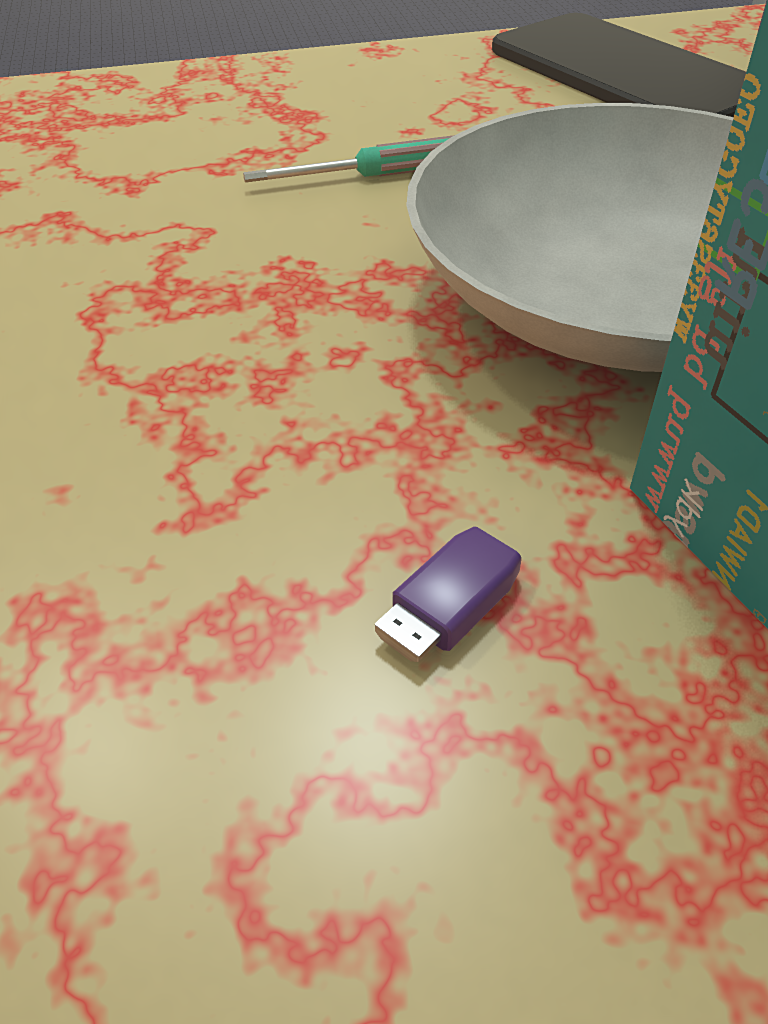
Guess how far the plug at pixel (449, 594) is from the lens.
The distance between the lens and the plug at pixel (449, 594) is 8.3 inches.
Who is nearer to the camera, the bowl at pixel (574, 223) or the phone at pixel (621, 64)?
Of the bowl at pixel (574, 223) and the phone at pixel (621, 64), the one in front from the camera's view is the bowl.
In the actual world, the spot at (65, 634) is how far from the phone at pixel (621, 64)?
The phone at pixel (621, 64) lies at a distance from the spot at (65, 634) of about 16.2 inches.
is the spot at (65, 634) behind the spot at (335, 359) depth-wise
No.
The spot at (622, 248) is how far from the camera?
In this image, the depth of the spot at (622, 248) is roughly 13.1 inches.
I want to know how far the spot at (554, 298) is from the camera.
The camera is separated from the spot at (554, 298) by 12.2 inches.
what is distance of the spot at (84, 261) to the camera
From the look of it, the spot at (84, 261) is 13.3 inches from the camera.
